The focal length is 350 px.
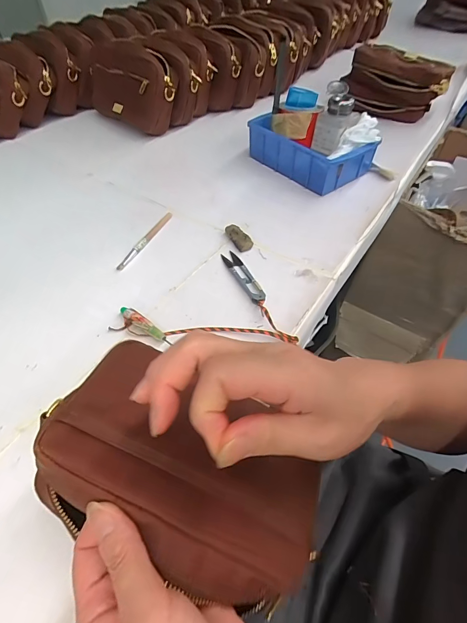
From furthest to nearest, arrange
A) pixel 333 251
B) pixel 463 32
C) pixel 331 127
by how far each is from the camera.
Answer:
pixel 463 32 → pixel 331 127 → pixel 333 251

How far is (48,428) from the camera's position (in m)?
0.208

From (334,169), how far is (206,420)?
1.644ft

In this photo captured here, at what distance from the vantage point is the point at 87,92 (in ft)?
2.497

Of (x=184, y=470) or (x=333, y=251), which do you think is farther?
(x=333, y=251)

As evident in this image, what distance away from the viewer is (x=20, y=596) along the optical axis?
0.813ft

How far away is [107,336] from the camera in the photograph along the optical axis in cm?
39.3

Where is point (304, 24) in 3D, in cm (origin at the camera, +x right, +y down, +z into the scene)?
(17.3, -70.4, 85.5)

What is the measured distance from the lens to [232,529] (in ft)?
0.655

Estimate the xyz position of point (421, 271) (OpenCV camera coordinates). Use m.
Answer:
(0.399, -0.085, 0.741)

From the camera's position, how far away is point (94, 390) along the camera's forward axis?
0.764 ft

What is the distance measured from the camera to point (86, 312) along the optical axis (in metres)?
0.417

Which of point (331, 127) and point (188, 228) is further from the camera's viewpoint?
point (331, 127)

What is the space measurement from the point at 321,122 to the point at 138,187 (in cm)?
33.1

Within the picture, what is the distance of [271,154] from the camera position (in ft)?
2.021

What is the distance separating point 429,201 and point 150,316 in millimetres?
865

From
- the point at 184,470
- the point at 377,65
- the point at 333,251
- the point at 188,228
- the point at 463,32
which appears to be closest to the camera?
the point at 184,470

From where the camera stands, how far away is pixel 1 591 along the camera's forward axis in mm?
250

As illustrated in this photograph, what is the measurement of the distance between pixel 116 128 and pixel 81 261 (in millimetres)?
417

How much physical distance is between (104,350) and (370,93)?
2.516ft

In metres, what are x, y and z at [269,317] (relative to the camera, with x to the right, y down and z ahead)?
(0.041, 0.006, 0.394)

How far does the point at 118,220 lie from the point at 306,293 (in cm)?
31.8

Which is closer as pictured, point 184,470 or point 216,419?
point 216,419
